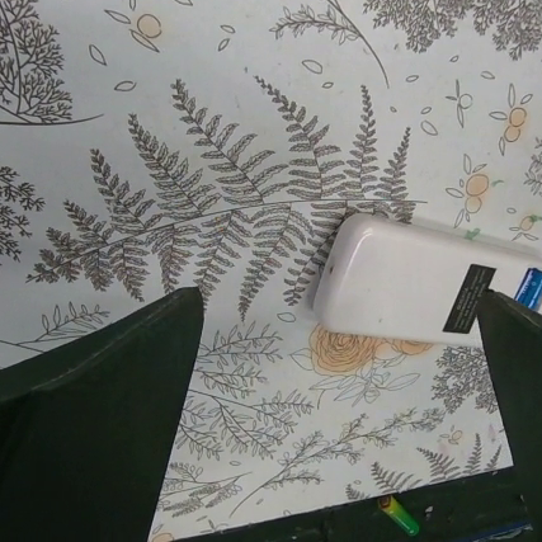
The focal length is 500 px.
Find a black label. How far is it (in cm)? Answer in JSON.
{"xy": [477, 278], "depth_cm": 23.9}
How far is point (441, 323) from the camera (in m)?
0.240
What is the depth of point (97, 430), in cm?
8.8
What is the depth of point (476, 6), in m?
0.206
